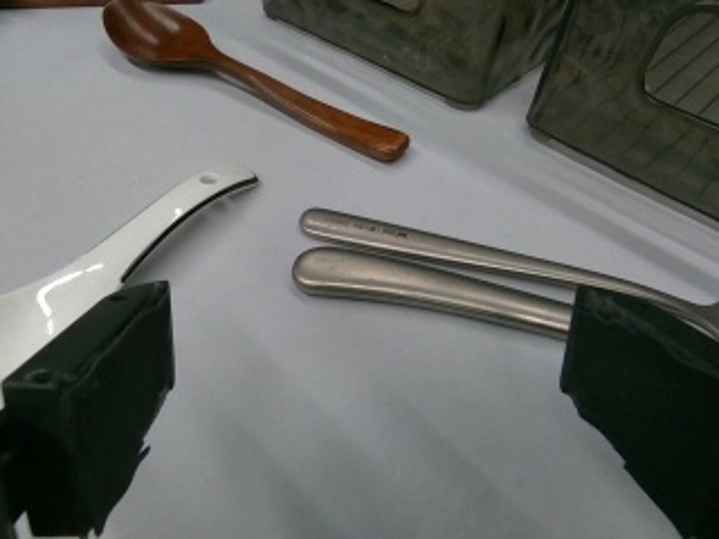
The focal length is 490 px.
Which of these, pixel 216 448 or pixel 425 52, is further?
pixel 425 52

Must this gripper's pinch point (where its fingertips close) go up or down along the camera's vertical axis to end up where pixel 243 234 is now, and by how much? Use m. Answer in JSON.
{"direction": "up", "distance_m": 0.021}

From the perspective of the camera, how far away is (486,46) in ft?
0.661

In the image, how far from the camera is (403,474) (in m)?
0.121

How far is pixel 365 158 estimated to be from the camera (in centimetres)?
19.8

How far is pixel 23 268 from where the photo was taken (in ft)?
0.513

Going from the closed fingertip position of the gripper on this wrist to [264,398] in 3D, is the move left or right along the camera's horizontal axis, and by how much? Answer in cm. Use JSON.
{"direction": "left", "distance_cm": 2.5}

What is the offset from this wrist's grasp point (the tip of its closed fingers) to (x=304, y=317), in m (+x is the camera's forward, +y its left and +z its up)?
(0.036, 0.016, -0.006)

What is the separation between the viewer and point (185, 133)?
0.674 ft

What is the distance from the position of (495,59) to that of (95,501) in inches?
8.26

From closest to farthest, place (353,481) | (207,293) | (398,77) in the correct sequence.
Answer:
(353,481) < (207,293) < (398,77)

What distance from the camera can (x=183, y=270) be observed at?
159mm

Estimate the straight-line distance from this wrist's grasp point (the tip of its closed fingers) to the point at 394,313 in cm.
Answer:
4.1

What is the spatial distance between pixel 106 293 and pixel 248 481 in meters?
0.068

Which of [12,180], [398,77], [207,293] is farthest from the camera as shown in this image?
[398,77]

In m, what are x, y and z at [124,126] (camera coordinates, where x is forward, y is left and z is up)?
(0.208, 0.104, 0.063)

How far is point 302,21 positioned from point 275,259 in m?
0.161

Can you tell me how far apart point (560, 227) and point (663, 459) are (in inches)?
4.41

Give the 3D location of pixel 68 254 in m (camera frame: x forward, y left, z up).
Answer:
(0.161, 0.101, 0.005)

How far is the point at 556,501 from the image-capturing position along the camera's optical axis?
0.120 meters

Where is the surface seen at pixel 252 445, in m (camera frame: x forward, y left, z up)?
(0.124, 0.028, -0.046)

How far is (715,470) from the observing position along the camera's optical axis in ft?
0.224

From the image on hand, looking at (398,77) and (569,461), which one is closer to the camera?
(569,461)

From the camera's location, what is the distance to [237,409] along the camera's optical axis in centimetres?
13.0

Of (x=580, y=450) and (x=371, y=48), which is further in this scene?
(x=371, y=48)

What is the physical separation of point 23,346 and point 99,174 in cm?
8.6

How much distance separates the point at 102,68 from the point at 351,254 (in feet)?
0.595
